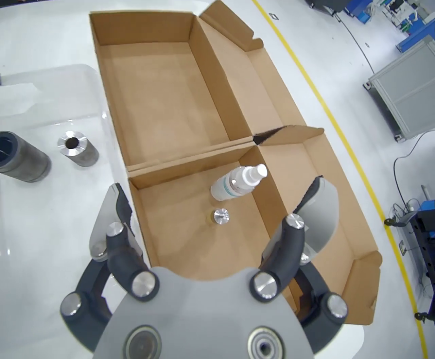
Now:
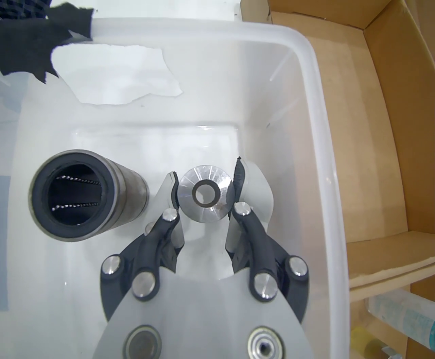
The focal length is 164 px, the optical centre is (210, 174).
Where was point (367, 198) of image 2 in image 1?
[198, 136]
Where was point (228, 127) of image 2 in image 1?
[98, 115]
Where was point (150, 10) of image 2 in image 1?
[37, 58]
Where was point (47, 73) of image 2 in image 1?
out of view
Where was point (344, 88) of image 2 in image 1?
[174, 80]
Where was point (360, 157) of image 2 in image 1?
[190, 115]
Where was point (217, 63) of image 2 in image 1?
[60, 81]
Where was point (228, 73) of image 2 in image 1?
[70, 84]
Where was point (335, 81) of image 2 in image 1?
[167, 77]
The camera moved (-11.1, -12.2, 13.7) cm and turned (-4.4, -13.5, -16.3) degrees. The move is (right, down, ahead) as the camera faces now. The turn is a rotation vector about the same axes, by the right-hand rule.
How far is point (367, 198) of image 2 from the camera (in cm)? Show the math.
Same point in image 1: (198, 136)
Lens distortion: too large to triangulate
Depth: about 18.0 cm
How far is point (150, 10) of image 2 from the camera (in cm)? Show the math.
Same point in image 1: (37, 58)
Lens distortion: too large to triangulate
Depth: about 19.3 cm
